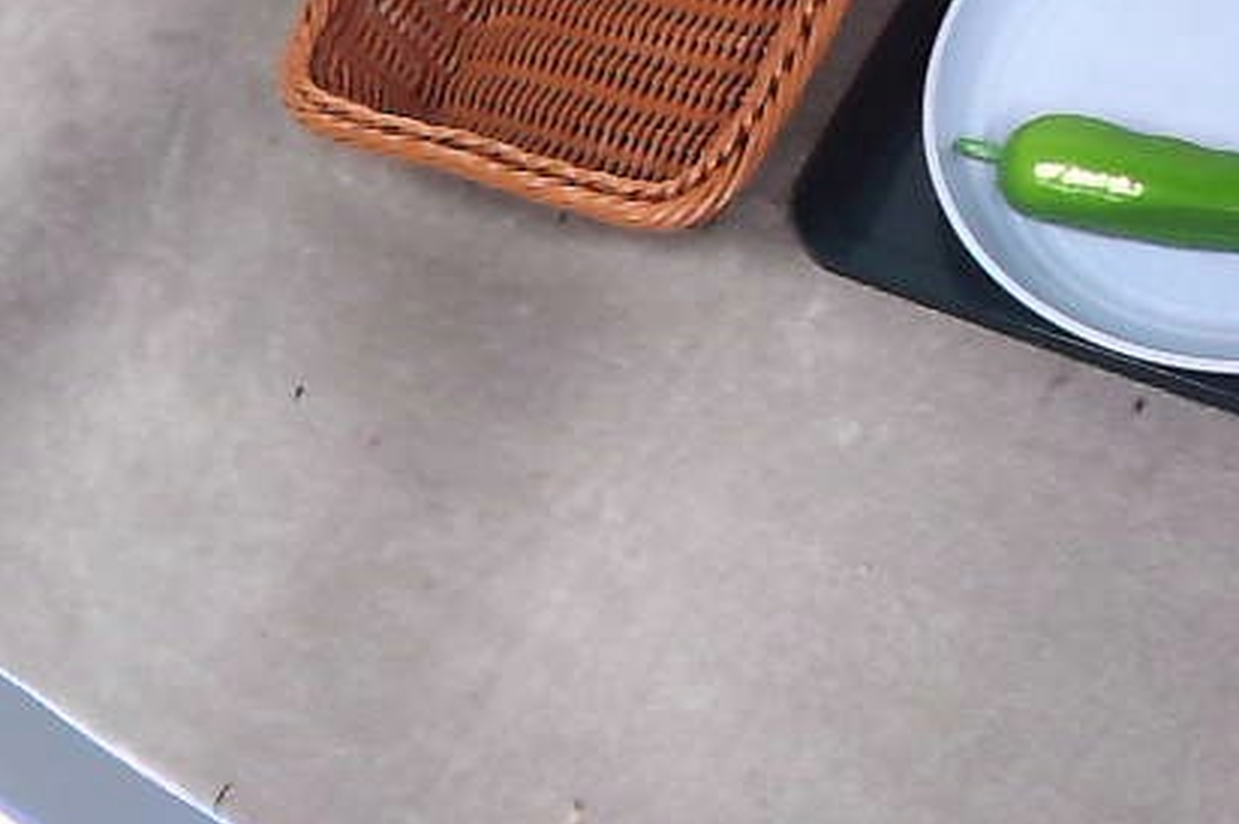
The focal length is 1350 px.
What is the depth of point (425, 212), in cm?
52.7
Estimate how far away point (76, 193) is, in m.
0.601
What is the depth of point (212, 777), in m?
0.487
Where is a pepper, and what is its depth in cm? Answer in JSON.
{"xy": [1072, 169], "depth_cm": 40.3}
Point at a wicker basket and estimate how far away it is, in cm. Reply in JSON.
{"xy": [602, 55], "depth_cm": 50.4}
